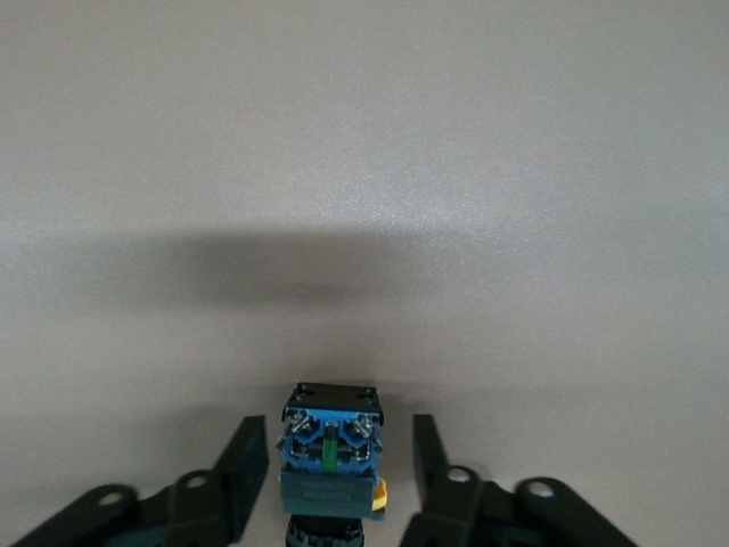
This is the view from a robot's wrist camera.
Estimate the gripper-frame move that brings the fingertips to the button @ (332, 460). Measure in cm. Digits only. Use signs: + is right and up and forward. -0.1, -0.2, -1.4
